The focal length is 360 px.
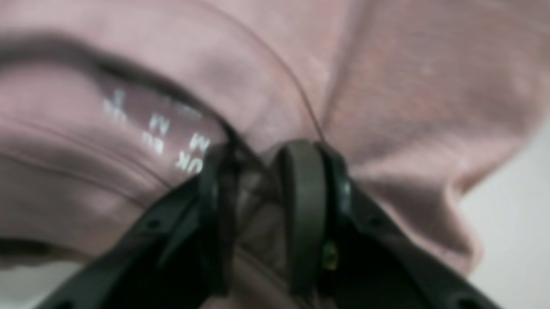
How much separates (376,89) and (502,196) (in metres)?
0.07

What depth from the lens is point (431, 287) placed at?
62 mm

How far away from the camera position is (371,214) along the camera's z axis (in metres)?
0.09

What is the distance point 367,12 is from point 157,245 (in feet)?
0.34

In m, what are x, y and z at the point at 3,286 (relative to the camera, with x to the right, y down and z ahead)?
(-0.111, 0.054, 0.140)

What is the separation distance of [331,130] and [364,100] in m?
0.02

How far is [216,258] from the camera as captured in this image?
86 millimetres

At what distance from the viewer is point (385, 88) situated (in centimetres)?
12.8

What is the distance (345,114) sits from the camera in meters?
0.13

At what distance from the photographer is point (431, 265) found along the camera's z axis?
2.67 inches

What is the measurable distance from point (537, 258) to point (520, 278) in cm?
1.0

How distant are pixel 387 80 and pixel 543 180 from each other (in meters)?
0.08

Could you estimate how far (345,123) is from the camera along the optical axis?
12.6 centimetres

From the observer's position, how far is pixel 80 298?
0.197ft

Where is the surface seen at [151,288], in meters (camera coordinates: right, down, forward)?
(-0.025, 0.027, 0.071)

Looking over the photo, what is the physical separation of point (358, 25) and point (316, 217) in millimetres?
76

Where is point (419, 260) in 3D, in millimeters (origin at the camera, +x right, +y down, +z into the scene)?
(28, 21, 69)

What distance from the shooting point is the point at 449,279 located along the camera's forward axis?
65 mm
